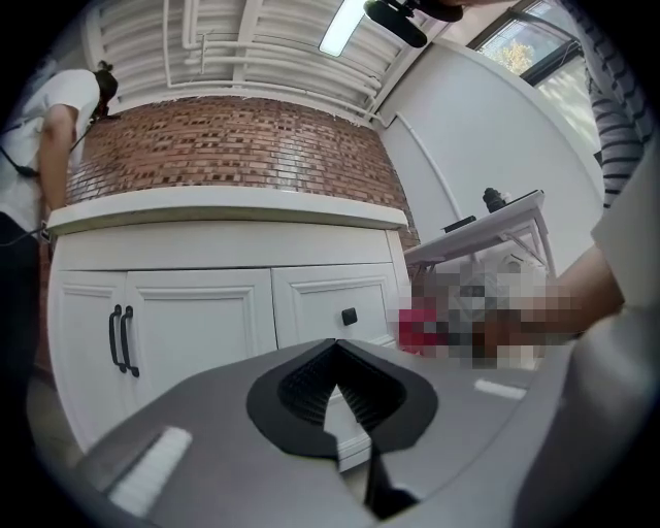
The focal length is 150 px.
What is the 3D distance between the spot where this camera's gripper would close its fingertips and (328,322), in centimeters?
18.7

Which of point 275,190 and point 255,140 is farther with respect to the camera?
point 255,140

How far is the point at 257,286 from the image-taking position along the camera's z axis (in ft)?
0.837

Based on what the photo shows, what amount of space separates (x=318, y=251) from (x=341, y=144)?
1.346 m

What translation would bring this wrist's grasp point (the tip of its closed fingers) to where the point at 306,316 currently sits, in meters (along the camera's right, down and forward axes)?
(-0.054, 0.046, 0.164)

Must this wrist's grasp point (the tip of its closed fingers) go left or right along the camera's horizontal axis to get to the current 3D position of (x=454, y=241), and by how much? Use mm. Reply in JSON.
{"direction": "right", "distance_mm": 469}

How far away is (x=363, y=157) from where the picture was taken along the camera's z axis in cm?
125.7

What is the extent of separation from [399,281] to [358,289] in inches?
4.89

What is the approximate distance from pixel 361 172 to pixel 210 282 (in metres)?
1.306

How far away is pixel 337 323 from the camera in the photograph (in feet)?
0.959

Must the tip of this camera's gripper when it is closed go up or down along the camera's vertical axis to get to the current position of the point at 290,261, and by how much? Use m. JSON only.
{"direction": "up", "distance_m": 0.054}

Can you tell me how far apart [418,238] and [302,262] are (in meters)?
1.264

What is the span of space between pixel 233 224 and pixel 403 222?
0.409m

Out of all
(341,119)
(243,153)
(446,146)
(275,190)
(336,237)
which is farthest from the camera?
(341,119)

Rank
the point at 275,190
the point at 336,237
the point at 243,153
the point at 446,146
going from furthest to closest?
the point at 446,146, the point at 243,153, the point at 336,237, the point at 275,190

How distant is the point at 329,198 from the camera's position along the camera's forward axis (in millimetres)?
319

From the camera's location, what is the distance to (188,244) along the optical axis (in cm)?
22.3

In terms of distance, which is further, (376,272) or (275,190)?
(376,272)

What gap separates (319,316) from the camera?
0.283 metres

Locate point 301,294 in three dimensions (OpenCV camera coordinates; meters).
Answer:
(-0.056, 0.060, 0.281)

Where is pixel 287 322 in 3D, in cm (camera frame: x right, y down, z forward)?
(-7.8, 10.7, 25.8)

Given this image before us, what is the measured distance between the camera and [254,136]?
86.4 cm

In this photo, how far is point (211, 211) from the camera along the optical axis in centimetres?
23.1

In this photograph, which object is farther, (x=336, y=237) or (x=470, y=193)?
(x=470, y=193)

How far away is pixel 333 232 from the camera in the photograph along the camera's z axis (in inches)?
13.58

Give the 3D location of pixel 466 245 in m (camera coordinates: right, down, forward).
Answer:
(0.576, -0.068, 0.542)

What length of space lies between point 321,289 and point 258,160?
3.240 ft
